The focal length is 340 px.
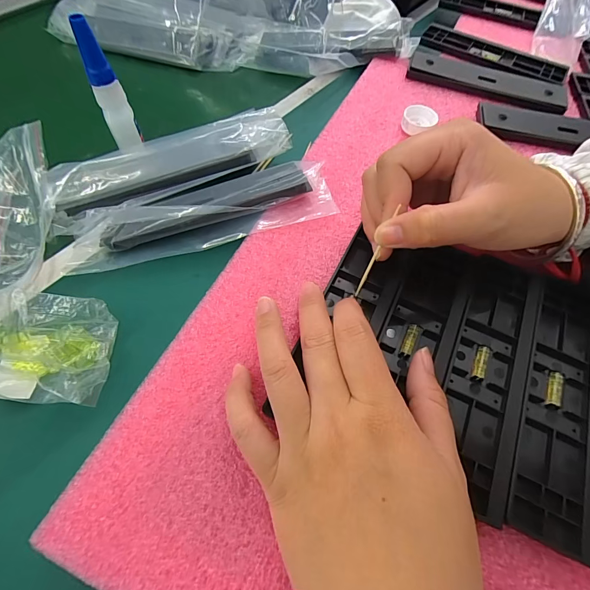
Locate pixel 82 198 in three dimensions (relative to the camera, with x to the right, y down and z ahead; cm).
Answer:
(-16.6, -7.5, 26.3)

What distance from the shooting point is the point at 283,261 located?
238 millimetres

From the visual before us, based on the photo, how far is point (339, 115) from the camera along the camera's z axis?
0.32 m

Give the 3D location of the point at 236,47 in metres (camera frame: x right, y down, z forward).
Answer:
(-0.070, -0.297, 0.406)

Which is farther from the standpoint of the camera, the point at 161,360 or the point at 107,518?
the point at 161,360

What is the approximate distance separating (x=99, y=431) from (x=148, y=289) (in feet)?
0.31

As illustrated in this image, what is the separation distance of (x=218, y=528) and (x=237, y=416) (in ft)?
0.18

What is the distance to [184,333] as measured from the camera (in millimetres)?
207

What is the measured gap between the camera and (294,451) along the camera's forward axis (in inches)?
5.90

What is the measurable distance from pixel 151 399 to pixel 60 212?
0.585 ft

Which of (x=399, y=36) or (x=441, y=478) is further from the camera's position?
(x=399, y=36)

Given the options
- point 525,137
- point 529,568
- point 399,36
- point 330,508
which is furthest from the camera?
point 399,36

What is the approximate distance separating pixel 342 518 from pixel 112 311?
19.2cm

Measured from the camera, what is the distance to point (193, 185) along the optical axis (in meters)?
0.27

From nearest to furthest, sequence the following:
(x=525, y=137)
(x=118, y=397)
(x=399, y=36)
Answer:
(x=118, y=397) → (x=525, y=137) → (x=399, y=36)

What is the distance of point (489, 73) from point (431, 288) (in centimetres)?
28.6

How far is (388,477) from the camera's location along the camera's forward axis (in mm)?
131

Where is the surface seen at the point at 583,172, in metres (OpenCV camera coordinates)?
(0.173, -0.073, 0.203)

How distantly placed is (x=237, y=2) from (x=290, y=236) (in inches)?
15.58

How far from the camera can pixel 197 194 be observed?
266 millimetres

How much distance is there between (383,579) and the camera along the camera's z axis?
0.387ft

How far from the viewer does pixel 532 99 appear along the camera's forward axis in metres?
0.34

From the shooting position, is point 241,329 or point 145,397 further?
point 241,329
